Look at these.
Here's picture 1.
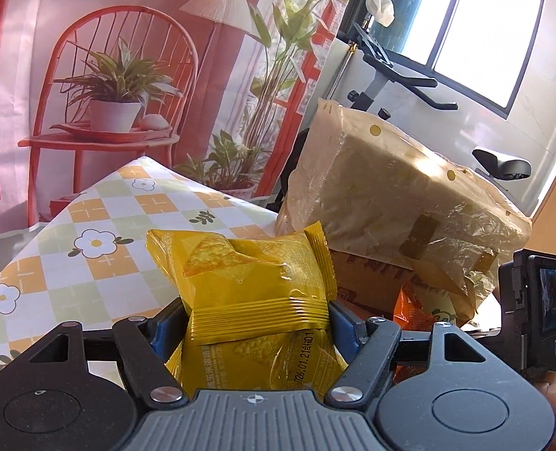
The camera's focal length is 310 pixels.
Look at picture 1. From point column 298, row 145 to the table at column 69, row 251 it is 127.5 cm.
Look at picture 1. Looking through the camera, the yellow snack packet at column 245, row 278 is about 12.4 cm away.
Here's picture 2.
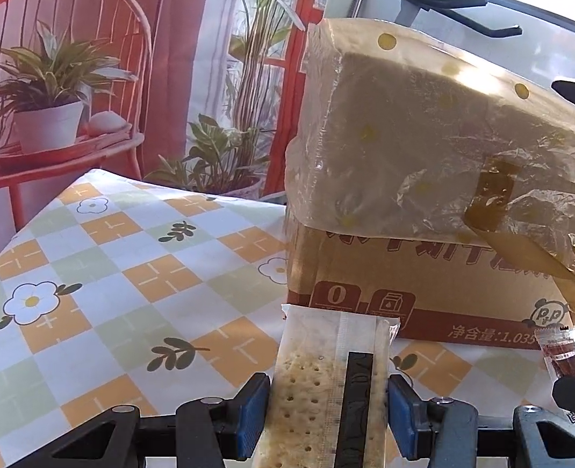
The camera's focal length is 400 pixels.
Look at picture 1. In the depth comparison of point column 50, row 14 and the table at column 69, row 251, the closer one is the table at column 69, row 251.
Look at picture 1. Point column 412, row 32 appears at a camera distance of 134.4 cm.
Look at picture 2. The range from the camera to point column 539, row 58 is 101.9 cm.
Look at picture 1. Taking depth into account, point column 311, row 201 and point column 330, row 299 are 17.3 cm apart.
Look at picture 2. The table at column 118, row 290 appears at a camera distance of 32.6 cm.
